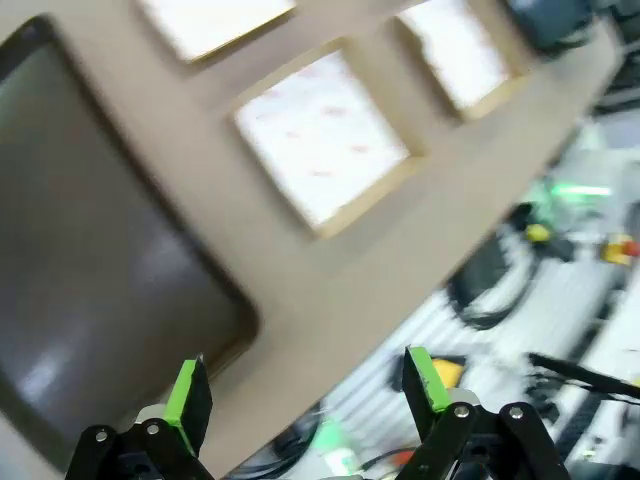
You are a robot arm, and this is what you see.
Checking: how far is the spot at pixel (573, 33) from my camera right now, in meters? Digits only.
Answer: 0.401
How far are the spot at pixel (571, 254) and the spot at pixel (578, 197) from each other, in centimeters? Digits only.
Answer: 12.6
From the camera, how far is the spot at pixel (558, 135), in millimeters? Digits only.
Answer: 439
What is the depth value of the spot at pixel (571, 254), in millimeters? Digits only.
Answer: 606
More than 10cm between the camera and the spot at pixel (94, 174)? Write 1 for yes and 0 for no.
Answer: 1
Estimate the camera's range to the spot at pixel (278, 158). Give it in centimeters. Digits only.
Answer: 31.5
